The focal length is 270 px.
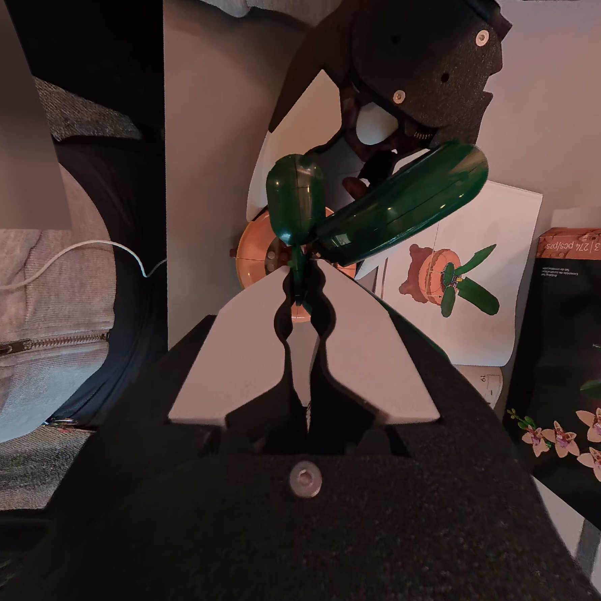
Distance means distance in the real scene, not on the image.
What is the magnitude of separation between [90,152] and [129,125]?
2.103 ft

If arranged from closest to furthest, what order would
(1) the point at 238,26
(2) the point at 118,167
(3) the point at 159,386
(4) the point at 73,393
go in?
(3) the point at 159,386, (1) the point at 238,26, (4) the point at 73,393, (2) the point at 118,167

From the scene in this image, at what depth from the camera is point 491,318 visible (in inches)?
11.68

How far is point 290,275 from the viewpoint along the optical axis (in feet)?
0.385

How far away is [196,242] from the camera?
0.229 meters

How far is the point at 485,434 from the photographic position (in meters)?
0.060

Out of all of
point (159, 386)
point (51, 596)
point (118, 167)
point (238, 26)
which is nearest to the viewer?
point (51, 596)

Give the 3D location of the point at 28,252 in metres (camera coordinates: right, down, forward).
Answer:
(-0.188, -0.034, 0.193)

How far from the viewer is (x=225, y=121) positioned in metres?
0.215

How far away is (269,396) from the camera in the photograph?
0.069 metres

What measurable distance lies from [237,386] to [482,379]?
0.331 metres

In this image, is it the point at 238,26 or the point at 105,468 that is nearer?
the point at 105,468

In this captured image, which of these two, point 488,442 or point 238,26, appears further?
point 238,26

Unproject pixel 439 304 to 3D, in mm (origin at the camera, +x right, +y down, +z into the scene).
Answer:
(147, 3, 283)

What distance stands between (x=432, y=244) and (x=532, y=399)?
0.688 ft

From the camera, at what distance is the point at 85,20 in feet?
0.704

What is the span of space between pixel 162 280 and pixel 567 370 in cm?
44.7

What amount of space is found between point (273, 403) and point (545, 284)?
13.81 inches

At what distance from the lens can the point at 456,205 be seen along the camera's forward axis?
121mm

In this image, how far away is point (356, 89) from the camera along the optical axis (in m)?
0.150

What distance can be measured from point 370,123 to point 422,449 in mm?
179

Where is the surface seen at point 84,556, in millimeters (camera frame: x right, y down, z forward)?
(-32, 38, 43)
